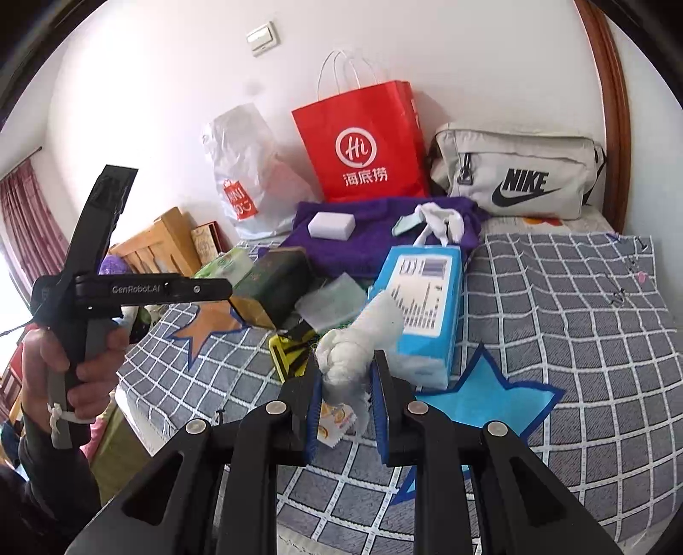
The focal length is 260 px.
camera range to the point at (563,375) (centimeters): 17.9
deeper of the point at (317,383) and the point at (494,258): point at (494,258)
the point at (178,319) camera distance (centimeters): 45.6
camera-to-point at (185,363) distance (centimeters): 35.6
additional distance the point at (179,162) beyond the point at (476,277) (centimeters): 45.2
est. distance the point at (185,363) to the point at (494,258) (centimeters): 50.4
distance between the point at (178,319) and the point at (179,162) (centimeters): 70.9
